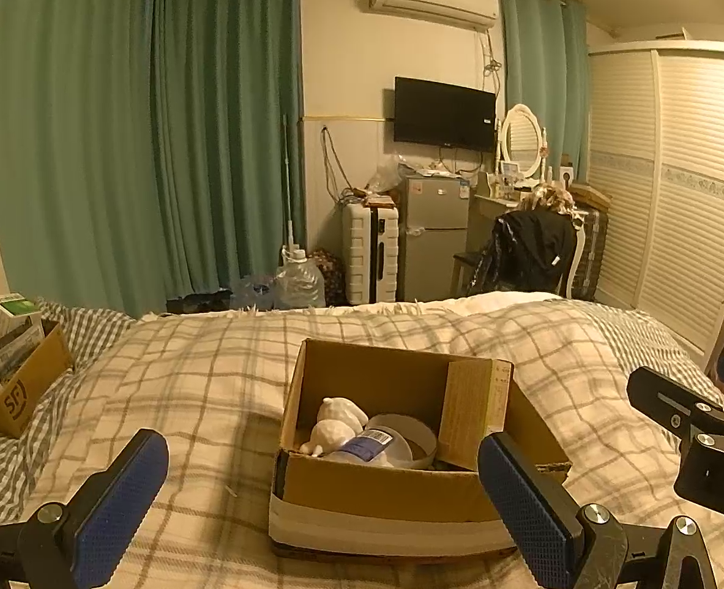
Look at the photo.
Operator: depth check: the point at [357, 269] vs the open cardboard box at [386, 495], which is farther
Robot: Of the point at [357, 269] and the open cardboard box at [386, 495], the one farther from the camera is the point at [357, 269].
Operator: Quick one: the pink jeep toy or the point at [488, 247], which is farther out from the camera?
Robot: I can't find the pink jeep toy in this picture.
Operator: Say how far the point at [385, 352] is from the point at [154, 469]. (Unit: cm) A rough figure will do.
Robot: A string stretched from the point at [385, 352] to the point at [154, 469] would measure 31 centimetres.
